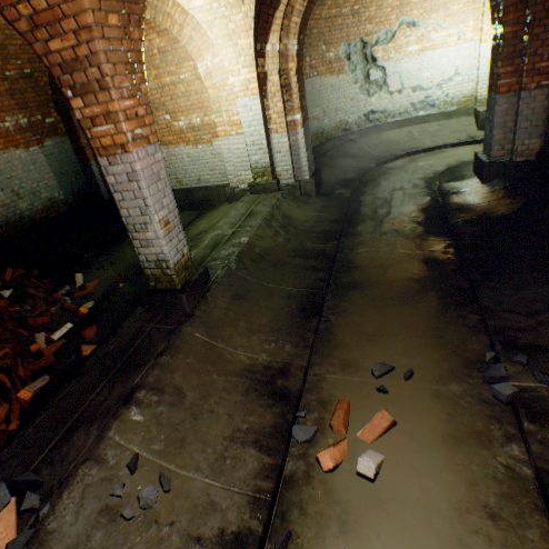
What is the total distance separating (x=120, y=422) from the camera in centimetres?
285

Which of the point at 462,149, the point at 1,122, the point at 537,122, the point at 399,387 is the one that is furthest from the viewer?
the point at 462,149

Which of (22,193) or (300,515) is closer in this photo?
(300,515)

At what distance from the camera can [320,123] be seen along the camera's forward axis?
30.8 feet

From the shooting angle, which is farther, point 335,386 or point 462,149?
point 462,149

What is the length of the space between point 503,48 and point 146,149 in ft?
18.6

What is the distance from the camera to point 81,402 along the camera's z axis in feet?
10.1

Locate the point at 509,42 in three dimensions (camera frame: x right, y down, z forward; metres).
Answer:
(3.56, -3.53, 5.40)

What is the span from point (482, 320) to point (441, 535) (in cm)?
214

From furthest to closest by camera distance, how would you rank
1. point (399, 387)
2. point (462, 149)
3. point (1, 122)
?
1. point (462, 149)
2. point (1, 122)
3. point (399, 387)

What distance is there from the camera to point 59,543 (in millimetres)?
2222

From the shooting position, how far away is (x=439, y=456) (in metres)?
2.76

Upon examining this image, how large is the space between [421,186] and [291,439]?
621 cm

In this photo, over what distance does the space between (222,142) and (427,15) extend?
668cm

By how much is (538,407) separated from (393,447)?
43.1 inches

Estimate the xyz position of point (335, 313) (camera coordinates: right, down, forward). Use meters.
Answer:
(0.71, 0.46, 4.35)

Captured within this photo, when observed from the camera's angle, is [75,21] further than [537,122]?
No

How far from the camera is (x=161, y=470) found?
2.70 m

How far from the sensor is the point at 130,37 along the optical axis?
299 centimetres

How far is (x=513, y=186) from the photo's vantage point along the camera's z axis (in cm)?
590

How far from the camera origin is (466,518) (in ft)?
7.93

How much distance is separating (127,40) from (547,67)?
5938mm

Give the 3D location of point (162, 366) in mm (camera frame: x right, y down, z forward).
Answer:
(-1059, 853, 3355)
